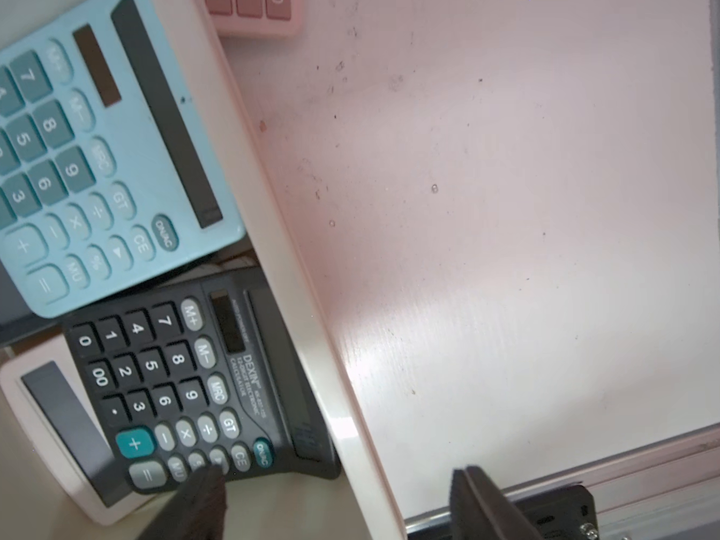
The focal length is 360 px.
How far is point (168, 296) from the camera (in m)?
0.195
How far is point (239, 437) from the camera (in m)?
0.211
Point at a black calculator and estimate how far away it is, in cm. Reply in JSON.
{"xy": [196, 383], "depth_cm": 20.3}
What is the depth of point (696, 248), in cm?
28.1
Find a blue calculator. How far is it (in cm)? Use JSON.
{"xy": [70, 135], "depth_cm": 17.6}
